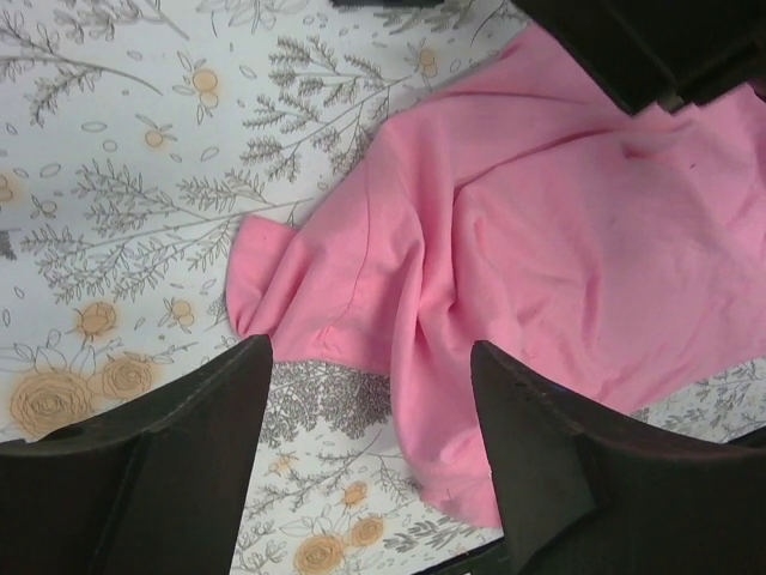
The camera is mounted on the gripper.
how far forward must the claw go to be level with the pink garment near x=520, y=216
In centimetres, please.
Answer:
18.7 cm
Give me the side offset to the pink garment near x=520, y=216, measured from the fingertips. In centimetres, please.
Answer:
11.0 cm to the right
